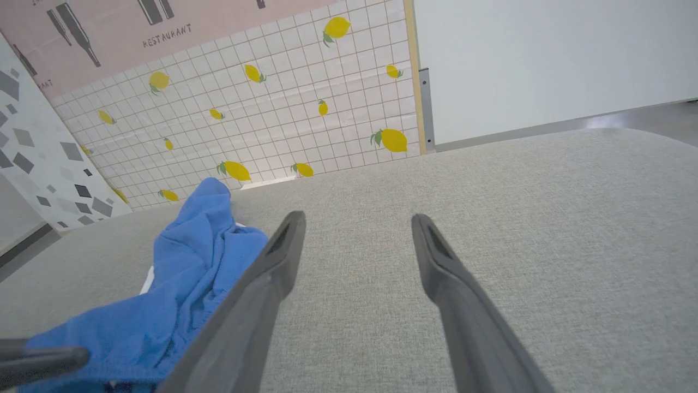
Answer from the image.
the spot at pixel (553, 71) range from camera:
91 centimetres.
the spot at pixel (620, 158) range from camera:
29 centimetres.
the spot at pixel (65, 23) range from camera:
77 centimetres.
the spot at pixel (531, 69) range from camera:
91 centimetres.
